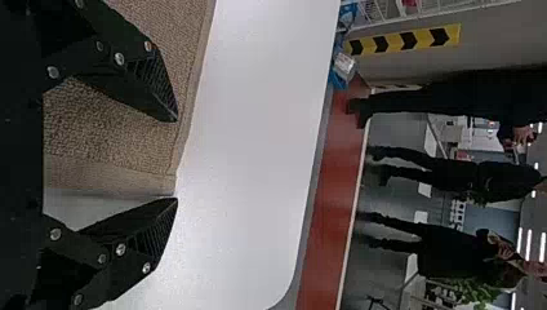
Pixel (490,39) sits 1772 millimeters from the camera.
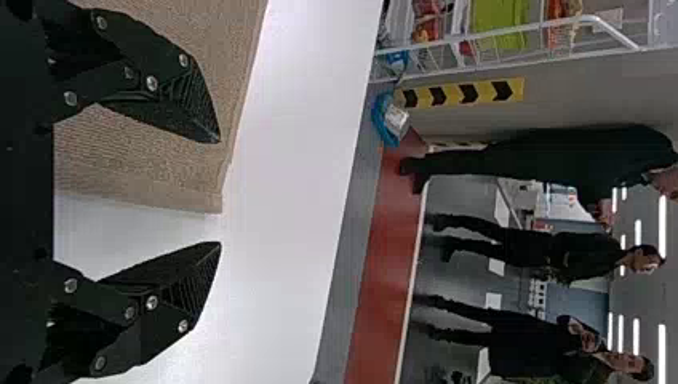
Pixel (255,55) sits 272 millimeters from the camera.
